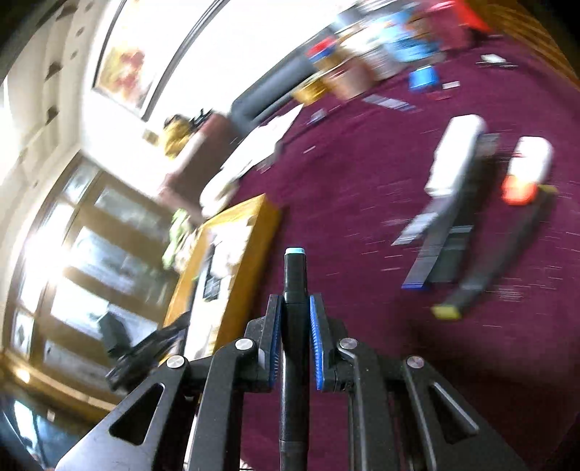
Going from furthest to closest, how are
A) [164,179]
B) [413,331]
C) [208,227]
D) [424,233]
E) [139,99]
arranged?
1. [139,99]
2. [164,179]
3. [208,227]
4. [424,233]
5. [413,331]

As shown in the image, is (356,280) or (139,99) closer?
(356,280)

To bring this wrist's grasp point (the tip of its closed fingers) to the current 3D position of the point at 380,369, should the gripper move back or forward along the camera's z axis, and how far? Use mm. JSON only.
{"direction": "back", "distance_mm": 66}

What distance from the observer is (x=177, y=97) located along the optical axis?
160.0 centimetres

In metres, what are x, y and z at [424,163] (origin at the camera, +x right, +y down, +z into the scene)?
(0.141, -0.087, 0.196)

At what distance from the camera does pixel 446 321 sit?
0.124m

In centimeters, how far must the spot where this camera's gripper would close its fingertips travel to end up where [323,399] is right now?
10.2

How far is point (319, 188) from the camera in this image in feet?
0.999

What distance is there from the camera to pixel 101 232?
88.34 inches

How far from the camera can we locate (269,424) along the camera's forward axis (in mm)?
171

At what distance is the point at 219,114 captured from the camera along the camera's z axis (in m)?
1.685

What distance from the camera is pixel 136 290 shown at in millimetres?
2524

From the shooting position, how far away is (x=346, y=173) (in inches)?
10.99

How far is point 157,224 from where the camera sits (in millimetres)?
2956

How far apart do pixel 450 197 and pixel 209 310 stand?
369 mm

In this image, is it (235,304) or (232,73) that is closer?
(235,304)

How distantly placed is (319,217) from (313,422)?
0.227 metres

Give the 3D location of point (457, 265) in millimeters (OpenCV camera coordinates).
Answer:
(126, 15, 135)

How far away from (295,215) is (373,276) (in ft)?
0.525

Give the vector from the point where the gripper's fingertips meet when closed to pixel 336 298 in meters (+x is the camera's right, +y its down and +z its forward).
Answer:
(0.041, 0.014, 0.074)

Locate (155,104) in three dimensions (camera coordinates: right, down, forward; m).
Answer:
(-1.407, -1.464, 1.644)

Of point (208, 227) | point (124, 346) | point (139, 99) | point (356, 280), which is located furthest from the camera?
point (139, 99)

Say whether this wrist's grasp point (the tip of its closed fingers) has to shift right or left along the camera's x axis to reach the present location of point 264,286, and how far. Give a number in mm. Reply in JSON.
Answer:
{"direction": "left", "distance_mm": 37}

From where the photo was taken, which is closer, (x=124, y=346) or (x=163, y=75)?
(x=124, y=346)

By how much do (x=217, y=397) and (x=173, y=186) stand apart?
1.544m

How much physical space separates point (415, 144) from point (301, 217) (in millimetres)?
179

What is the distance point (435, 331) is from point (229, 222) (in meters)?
0.413
